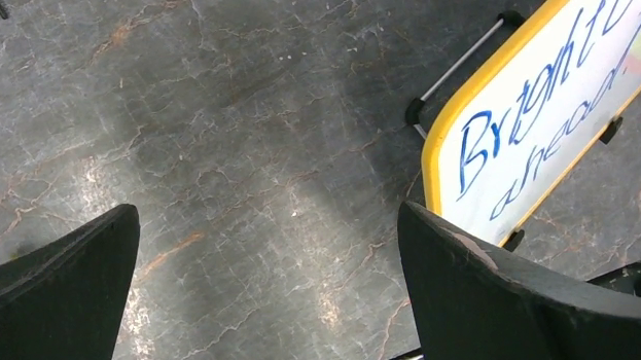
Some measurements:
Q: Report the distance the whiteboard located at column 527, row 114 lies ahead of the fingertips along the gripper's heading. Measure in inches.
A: 3.7
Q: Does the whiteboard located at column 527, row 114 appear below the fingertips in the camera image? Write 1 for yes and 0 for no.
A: 0
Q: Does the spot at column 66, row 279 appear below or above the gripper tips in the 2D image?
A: below
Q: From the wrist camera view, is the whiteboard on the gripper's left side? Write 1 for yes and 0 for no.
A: 0
